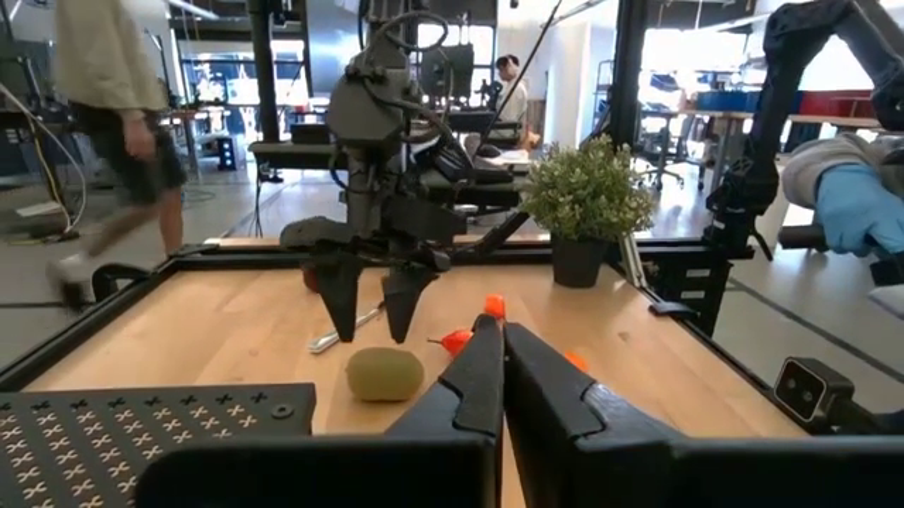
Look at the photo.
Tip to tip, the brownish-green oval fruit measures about 6.9 centimeters.
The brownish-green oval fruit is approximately 4.8 centimeters in width.
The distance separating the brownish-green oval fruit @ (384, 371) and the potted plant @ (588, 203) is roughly 35.3 centimeters.
